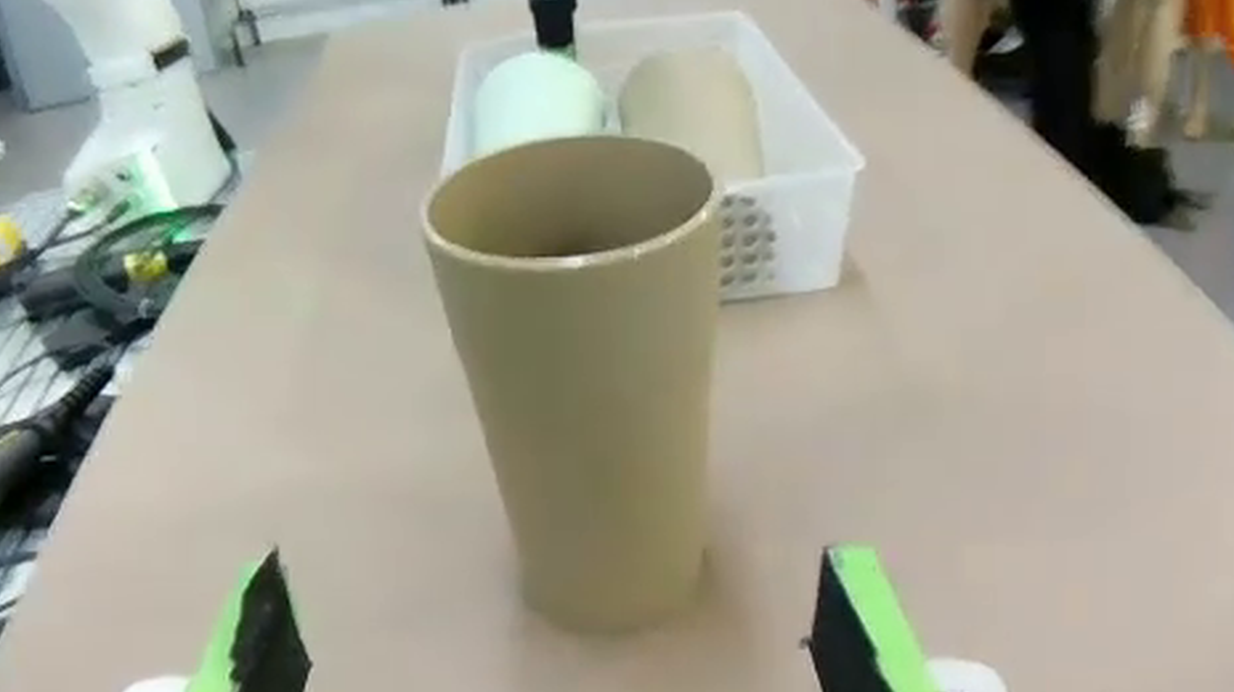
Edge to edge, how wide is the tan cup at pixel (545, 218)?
That'd be about 7.0 cm.
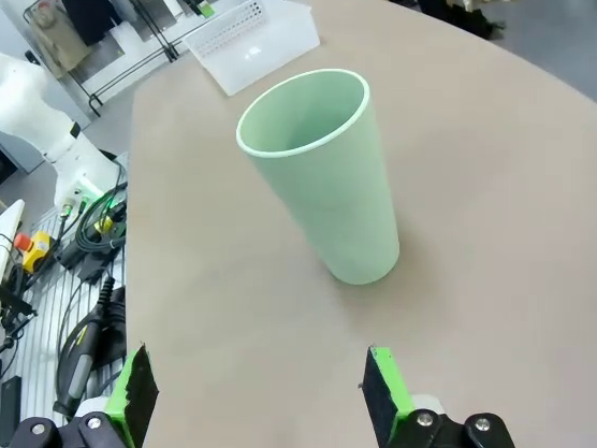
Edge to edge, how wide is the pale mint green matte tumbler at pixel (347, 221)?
That'd be about 7.3 cm.
